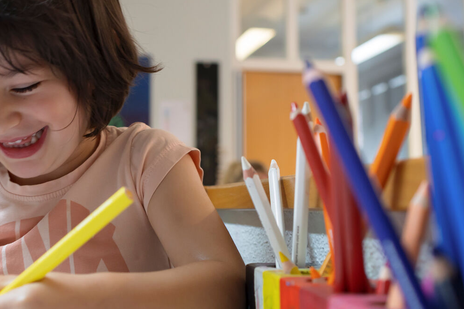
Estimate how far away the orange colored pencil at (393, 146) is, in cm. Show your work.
Opposite edges: (411, 93), (377, 182)
Actual size across the line of sight ≈ 5.4 cm
Size in the image = sqrt((411 - 377)^2 + (182 - 93)^2) = 95 px
Focal length ≈ 610 px
Distance = focal length * actual size / size in the image = 610 * 5.4 / 95 = 34.7 cm
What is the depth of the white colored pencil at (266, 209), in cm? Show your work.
Opposite edges: (242, 158), (288, 272)
Actual size across the line of sight ≈ 9.6 cm
Size in the image = sqrt((288 - 242)^2 + (272 - 158)^2) = 123 px
Distance = focal length * actual size / size in the image = 610 * 9.6 / 123 = 47.6 cm
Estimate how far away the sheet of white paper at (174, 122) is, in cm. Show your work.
Opposite edges: (184, 100), (185, 144)
Actual size across the line of sight ≈ 27.2 cm
Size in the image = sqrt((185 - 184)^2 + (144 - 100)^2) = 44 px
Distance = focal length * actual size / size in the image = 610 * 27.2 / 44 = 377.1 cm
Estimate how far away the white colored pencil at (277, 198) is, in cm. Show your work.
Opposite edges: (274, 159), (280, 233)
Actual size across the line of sight ≈ 6.6 cm
Size in the image = sqrt((280 - 274)^2 + (233 - 159)^2) = 74 px
Distance = focal length * actual size / size in the image = 610 * 6.6 / 74 = 54.4 cm
